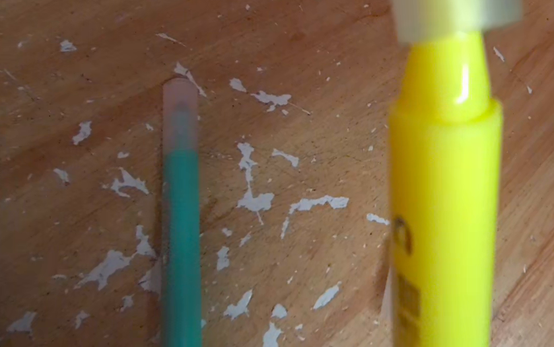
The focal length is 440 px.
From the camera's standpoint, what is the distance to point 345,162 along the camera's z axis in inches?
10.10

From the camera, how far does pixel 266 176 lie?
25.2 centimetres

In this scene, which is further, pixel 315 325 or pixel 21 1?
pixel 21 1

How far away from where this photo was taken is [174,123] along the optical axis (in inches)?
9.67

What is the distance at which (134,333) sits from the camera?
0.23m

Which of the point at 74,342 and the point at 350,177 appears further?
the point at 350,177

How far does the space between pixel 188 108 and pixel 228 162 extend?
0.03 meters

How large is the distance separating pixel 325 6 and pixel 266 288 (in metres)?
0.16

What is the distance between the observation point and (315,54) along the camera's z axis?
0.902 ft

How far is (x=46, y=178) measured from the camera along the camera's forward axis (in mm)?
247

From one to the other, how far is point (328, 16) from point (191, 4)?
0.08 meters

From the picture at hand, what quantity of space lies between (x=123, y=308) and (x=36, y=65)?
118 millimetres

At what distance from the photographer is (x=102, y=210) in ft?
0.80

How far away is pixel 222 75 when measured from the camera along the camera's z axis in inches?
10.50

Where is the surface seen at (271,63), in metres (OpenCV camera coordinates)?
(-0.002, -0.061, 0.271)

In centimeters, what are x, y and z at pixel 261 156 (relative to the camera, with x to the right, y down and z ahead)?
(-0.6, -0.9, 25.5)
